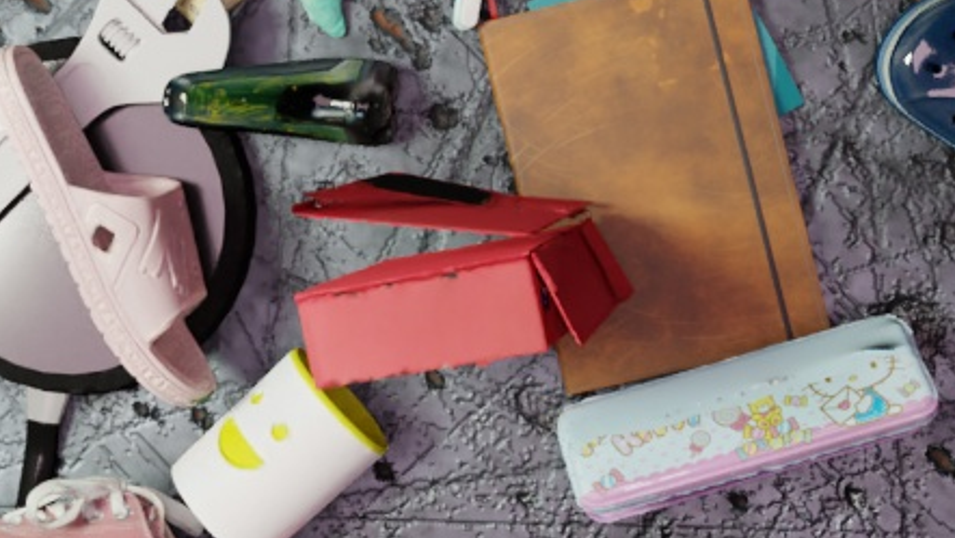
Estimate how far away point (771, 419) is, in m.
1.125
